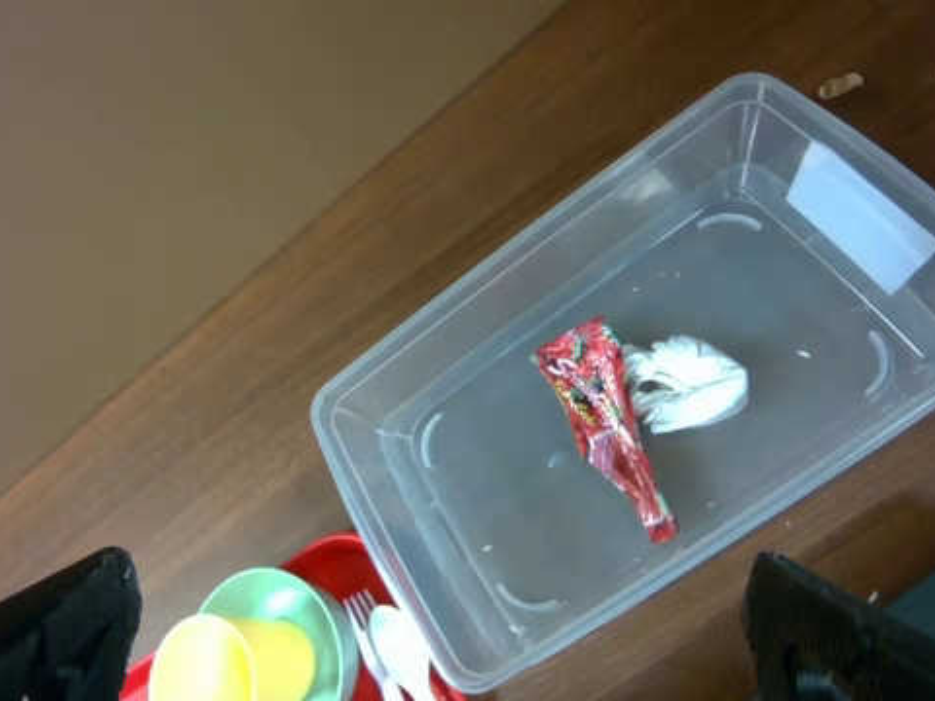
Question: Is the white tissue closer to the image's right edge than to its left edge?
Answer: Yes.

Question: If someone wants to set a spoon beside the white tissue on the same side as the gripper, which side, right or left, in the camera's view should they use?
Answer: Left.

